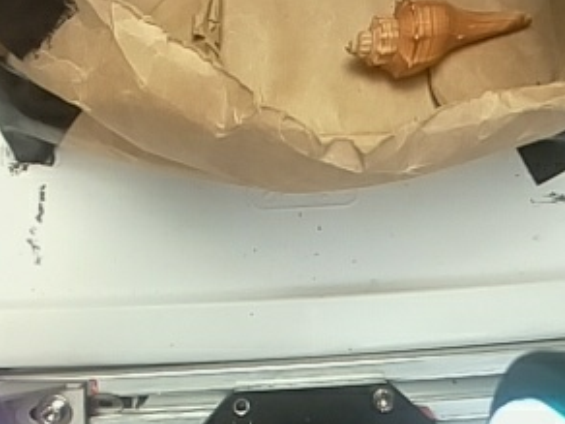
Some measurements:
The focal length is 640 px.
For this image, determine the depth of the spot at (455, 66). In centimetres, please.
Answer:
Approx. 29.0cm.
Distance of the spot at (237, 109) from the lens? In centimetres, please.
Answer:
Approx. 16.2cm.
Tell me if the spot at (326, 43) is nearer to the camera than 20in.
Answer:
Yes.
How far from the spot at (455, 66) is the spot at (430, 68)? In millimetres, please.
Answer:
Approx. 12mm.
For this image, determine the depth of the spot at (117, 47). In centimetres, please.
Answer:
Approx. 16.7cm.
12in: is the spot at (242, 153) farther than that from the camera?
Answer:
No.
